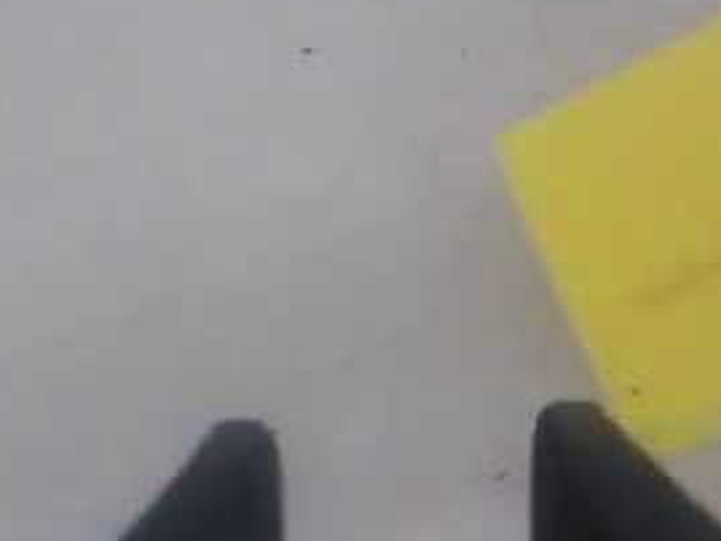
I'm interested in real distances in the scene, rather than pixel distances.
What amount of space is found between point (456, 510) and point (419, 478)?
1.1 centimetres

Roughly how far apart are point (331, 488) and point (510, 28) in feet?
0.383

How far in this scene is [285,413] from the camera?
30.4 centimetres

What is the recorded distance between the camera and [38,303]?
332mm

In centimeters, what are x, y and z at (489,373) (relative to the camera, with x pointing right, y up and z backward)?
(2.9, -2.3, -29.0)

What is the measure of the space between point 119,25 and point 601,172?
161mm

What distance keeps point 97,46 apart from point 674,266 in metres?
0.182

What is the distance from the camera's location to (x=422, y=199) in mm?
305

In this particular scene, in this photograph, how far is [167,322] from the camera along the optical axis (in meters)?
0.319

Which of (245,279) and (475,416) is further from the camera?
(245,279)

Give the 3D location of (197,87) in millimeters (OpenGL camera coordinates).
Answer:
(-42, 47, -331)

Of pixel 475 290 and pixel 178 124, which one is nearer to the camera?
pixel 475 290

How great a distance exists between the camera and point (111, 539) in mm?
310

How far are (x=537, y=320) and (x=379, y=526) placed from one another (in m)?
0.058

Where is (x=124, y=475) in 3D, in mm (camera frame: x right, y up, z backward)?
(-57, -49, -313)

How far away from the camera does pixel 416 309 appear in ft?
0.982

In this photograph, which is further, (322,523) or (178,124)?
(178,124)

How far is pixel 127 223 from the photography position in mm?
329

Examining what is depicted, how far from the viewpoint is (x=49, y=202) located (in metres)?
0.338

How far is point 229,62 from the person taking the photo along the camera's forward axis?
330 mm

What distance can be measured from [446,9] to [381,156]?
40 mm
